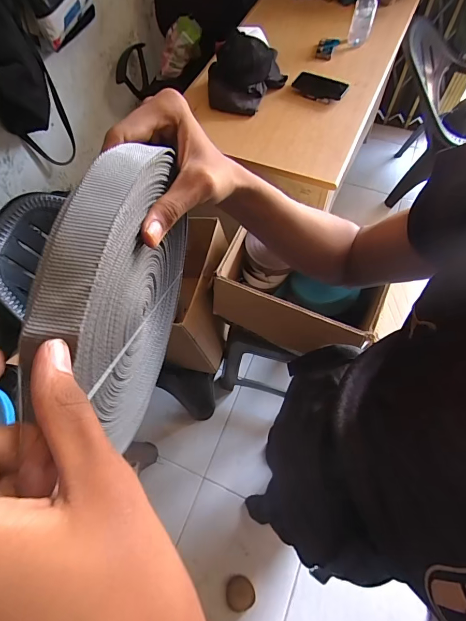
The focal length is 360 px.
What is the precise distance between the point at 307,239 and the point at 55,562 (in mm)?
342

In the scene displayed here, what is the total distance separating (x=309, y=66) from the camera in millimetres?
1235

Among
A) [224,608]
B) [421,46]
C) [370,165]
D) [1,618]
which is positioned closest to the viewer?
[1,618]

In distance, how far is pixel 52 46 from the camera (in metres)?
1.165

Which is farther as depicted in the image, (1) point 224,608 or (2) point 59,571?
(1) point 224,608

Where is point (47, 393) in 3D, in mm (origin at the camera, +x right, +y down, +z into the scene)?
(-65, 29, 125)

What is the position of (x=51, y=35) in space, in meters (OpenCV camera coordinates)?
(-0.598, -0.905, 1.124)

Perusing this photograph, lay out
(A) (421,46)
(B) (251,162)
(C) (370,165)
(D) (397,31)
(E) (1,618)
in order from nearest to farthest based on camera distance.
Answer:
(E) (1,618)
(B) (251,162)
(D) (397,31)
(A) (421,46)
(C) (370,165)

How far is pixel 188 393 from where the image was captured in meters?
1.218

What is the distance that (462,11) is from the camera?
5.011ft

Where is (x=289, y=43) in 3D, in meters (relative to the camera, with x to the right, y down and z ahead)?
(0.200, -0.952, 1.259)

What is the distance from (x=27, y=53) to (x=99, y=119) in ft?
1.720

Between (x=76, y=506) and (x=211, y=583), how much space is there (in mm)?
1371

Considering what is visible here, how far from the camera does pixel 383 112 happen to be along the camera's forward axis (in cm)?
206.8

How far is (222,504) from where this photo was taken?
131.1 cm

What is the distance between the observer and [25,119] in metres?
1.123

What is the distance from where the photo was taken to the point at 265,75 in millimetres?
1078

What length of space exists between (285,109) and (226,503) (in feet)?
4.385

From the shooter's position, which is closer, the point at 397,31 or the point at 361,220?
the point at 397,31

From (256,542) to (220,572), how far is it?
14.5cm

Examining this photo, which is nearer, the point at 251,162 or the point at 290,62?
the point at 251,162

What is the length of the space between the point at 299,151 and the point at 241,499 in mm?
1176

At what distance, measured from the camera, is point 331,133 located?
105.0 centimetres
